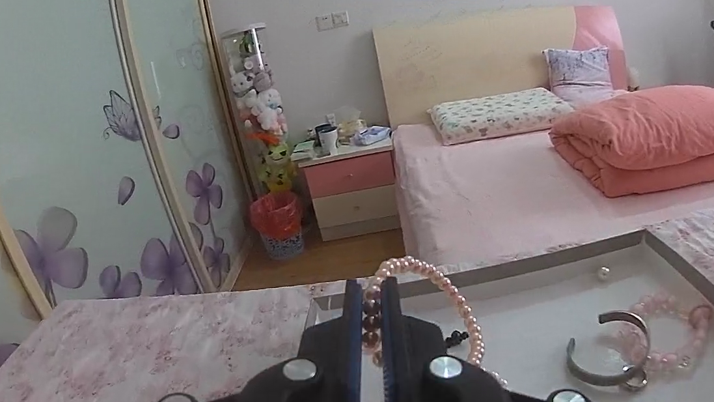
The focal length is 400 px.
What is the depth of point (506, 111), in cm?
174.2
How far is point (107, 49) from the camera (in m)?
1.12
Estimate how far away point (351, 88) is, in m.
2.15
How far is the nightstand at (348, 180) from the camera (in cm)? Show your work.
Real size ≈ 46.4 cm
Edges: (342, 145), (358, 234)
Size in the image = √((358 − 342)² + (234 − 145)²) = 90 px
Depth = focal length × real size ÷ size in the image = 400 × 46.4 ÷ 90 = 206.2 cm
